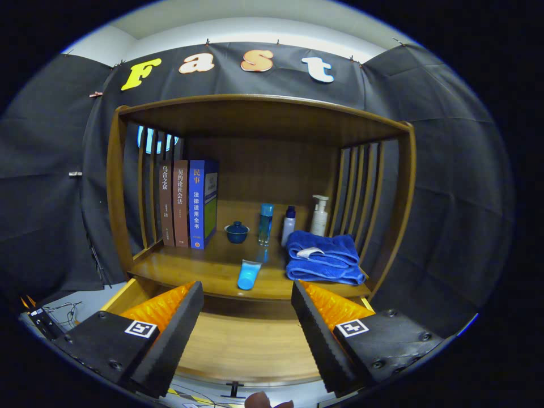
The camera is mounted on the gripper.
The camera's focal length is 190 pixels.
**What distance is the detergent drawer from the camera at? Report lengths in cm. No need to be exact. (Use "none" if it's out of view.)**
none

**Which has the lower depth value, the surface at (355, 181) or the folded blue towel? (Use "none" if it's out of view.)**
That would be the folded blue towel.

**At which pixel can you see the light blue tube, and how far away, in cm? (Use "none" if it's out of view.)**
(248, 273), 33 centimeters

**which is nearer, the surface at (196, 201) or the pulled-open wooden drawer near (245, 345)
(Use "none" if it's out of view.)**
Looks like the pulled-open wooden drawer near (245, 345).

